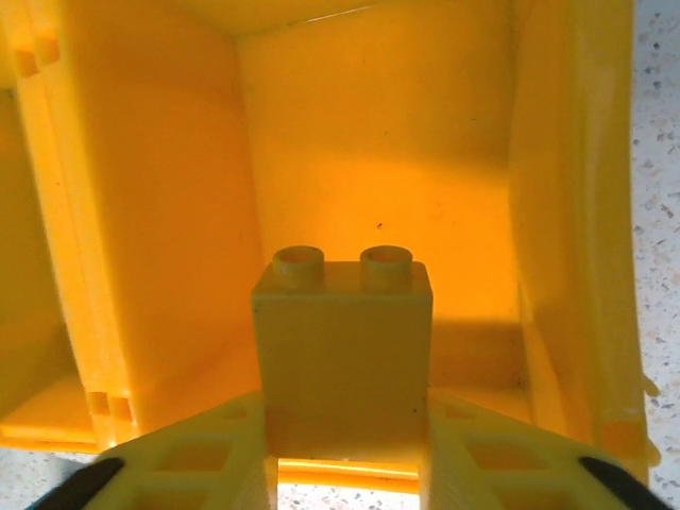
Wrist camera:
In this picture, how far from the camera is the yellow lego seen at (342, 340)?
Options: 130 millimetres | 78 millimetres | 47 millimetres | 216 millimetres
78 millimetres
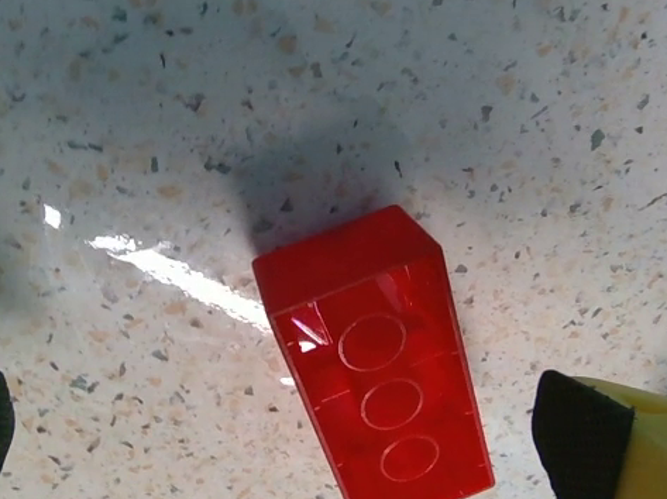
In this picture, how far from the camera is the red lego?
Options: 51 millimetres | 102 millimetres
102 millimetres
